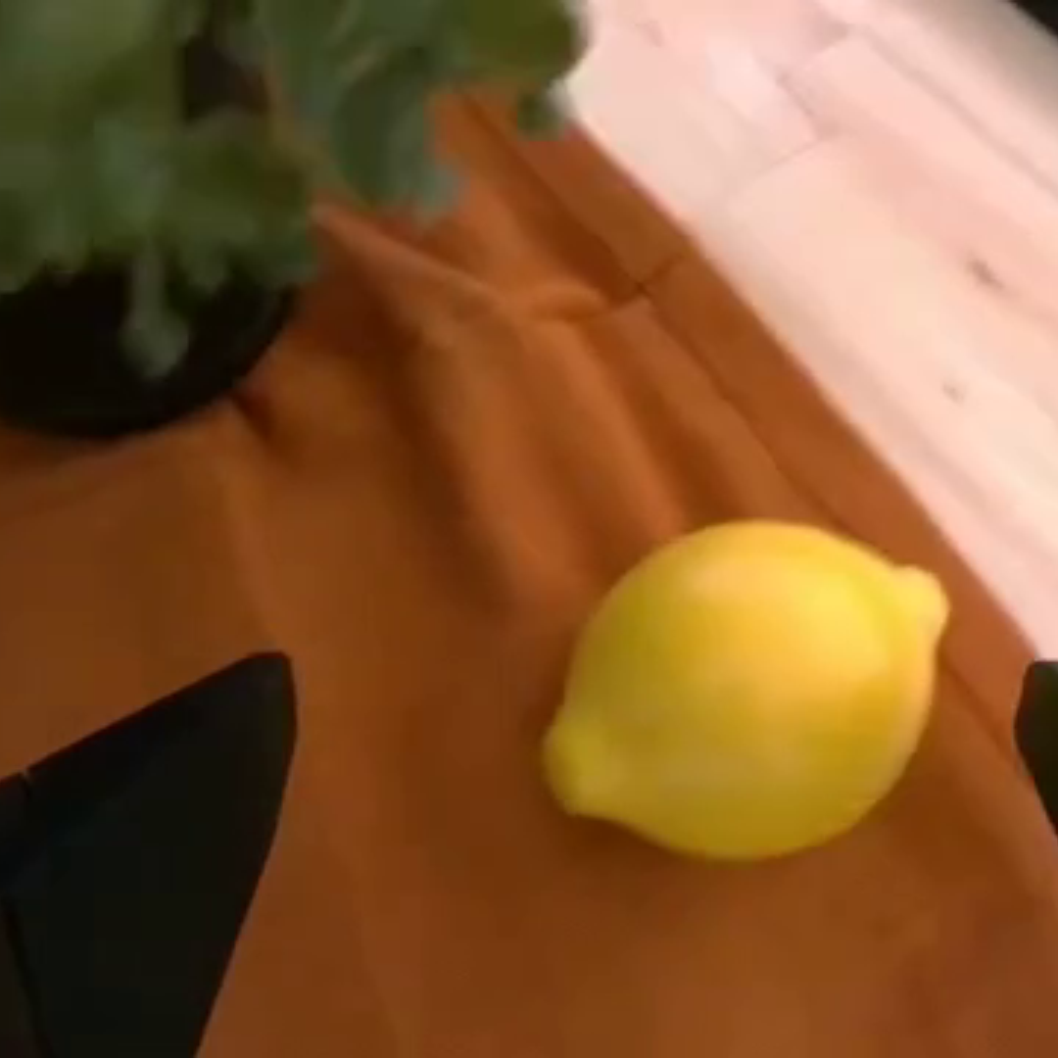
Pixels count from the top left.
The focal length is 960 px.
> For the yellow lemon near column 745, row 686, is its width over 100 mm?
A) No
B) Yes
A
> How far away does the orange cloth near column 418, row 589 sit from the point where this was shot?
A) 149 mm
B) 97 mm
A
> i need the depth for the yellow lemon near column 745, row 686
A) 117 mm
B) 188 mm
A
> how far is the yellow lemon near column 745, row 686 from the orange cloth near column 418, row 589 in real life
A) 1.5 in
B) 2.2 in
B
